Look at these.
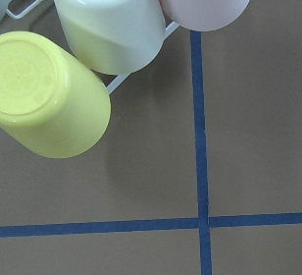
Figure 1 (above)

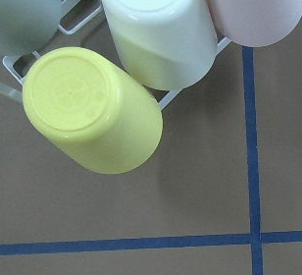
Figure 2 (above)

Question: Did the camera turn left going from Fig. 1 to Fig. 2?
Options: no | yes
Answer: yes

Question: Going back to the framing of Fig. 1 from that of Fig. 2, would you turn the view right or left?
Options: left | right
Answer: right

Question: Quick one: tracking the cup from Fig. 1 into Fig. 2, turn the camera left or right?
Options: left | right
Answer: right

